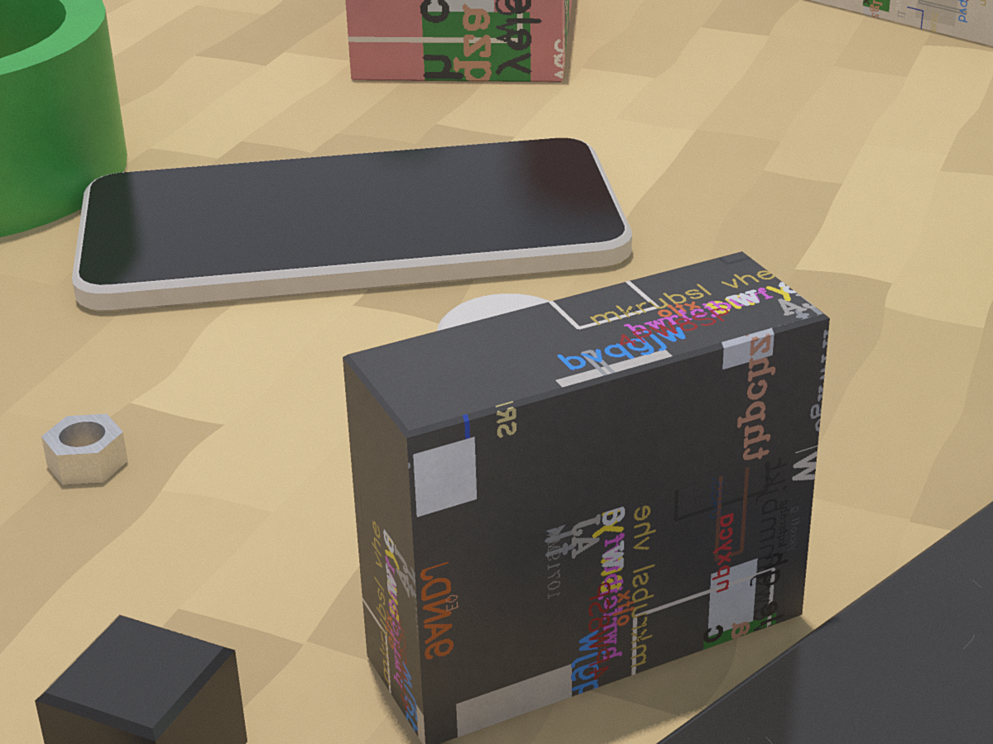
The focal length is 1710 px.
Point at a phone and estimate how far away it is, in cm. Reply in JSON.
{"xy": [345, 224], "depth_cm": 47.8}
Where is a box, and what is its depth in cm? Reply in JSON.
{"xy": [583, 488], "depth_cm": 30.0}
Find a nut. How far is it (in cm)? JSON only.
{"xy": [84, 449], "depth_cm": 38.6}
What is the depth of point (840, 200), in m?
0.50
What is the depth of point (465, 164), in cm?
51.0
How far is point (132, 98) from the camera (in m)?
0.58
